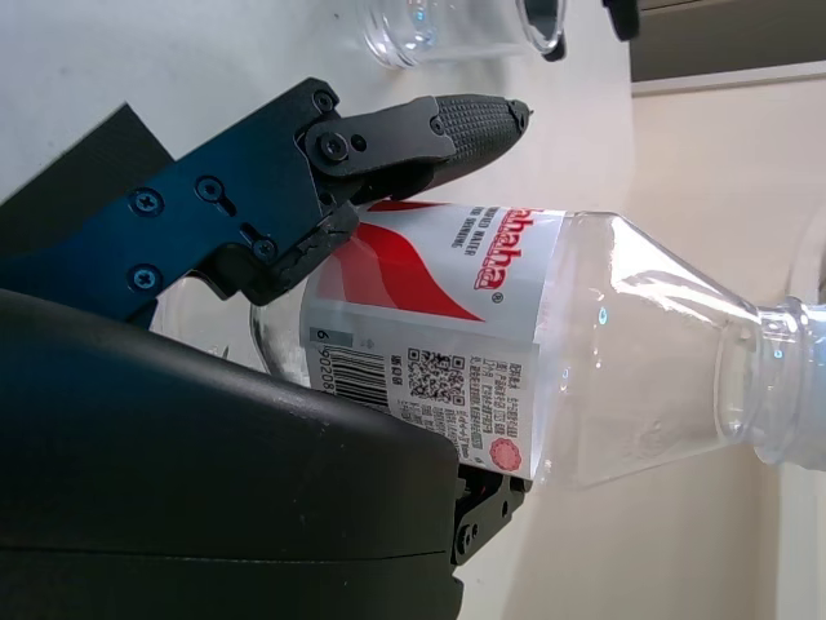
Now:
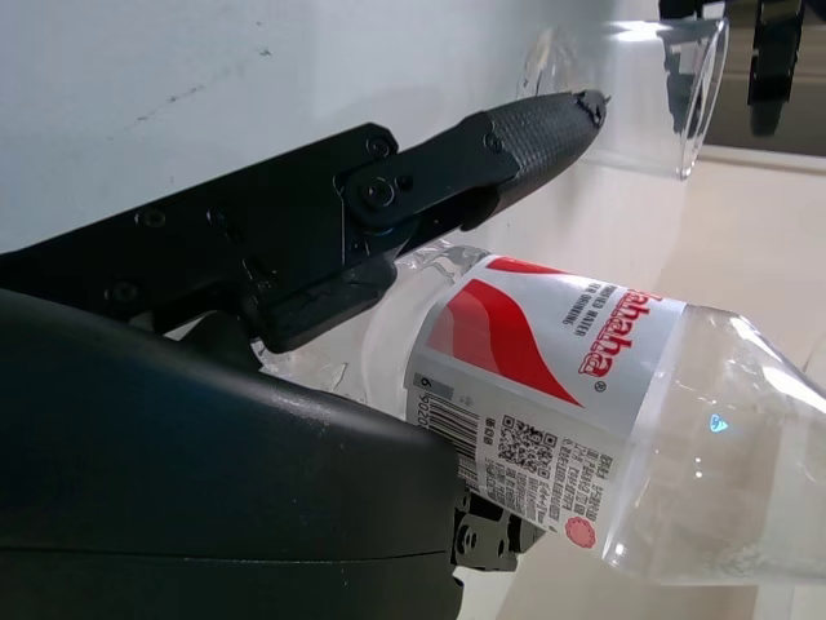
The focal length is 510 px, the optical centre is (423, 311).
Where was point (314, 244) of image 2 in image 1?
moved
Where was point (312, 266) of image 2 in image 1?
moved
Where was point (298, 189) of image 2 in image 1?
moved
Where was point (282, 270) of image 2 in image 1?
moved
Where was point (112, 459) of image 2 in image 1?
on the gripper
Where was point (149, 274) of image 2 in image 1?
moved
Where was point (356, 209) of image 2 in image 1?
moved
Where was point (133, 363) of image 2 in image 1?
on the gripper
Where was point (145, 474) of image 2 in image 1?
on the gripper
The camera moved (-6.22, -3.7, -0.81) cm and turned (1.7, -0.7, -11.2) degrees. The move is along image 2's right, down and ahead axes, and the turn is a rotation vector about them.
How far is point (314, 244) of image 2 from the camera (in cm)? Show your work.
Same point in image 1: it moved, so can't triangulate
Depth by eye ≈ 7.9 cm
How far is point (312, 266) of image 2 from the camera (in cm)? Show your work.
Same point in image 1: it moved, so can't triangulate
Depth by eye ≈ 7.9 cm
